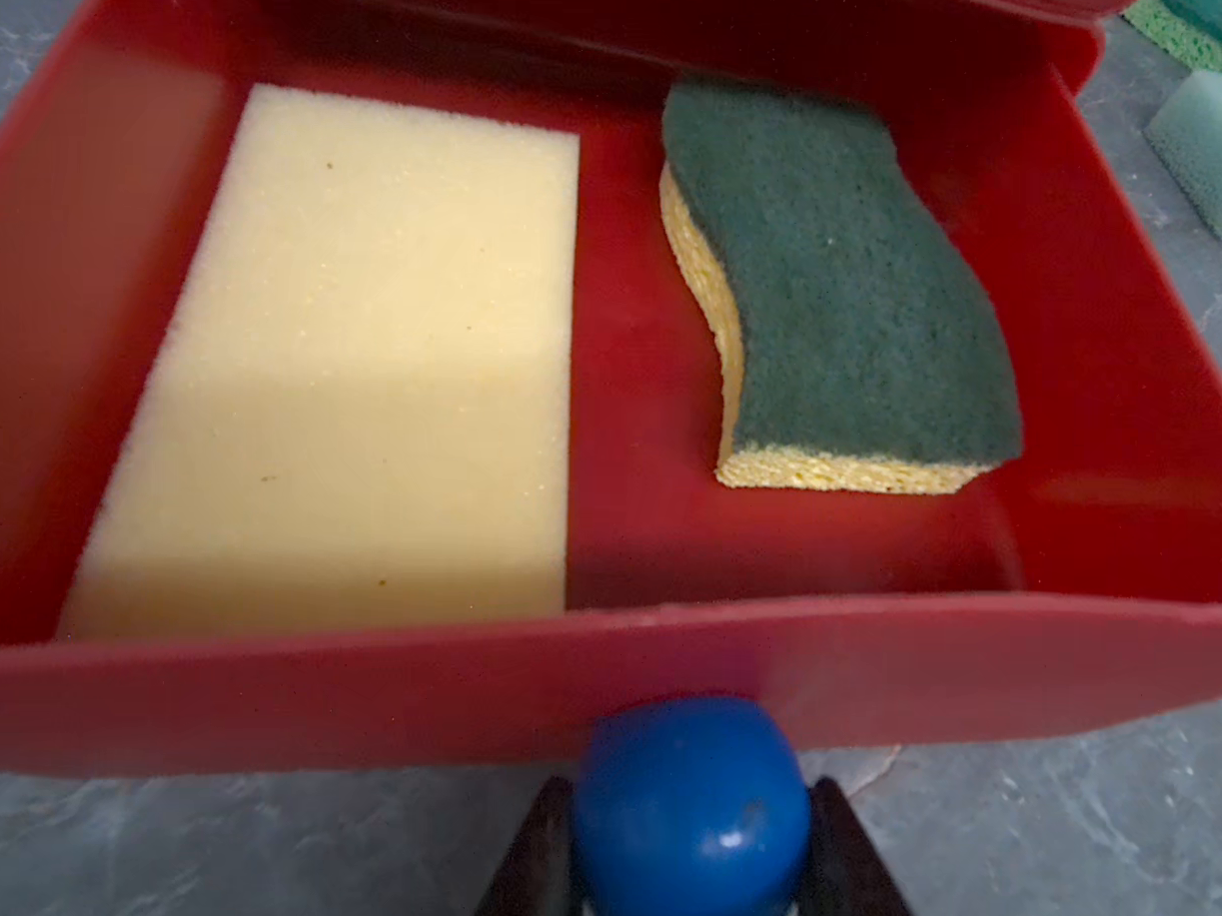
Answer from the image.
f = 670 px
**Where along the depth axis is the blue knob at [687, 857], counting from the camera?**
0.070 meters.

**Could you tell me the width of the wavy green-topped sponge at [842, 278]?**
0.070 meters.

**Looking at this photo, what's the depth of the yellow sponge at [343, 363]?**
0.121 meters.

**depth of the wavy green-topped sponge at [842, 278]**
0.162 meters.

**How far is the yellow sponge at [343, 363] from the wavy green-topped sponge at [842, 278]?**
0.110 meters.

